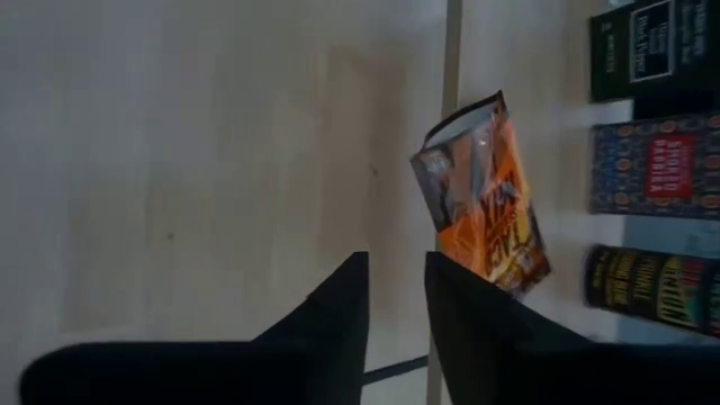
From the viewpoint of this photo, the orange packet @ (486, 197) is 0.178 m away.
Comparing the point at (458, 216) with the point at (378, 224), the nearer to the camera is the point at (458, 216).
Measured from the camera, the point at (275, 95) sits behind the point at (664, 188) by 0.059 m.
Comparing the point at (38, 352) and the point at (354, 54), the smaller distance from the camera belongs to the point at (38, 352).
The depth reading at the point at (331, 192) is 0.313 m.
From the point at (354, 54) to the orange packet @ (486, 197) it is 0.202 m.
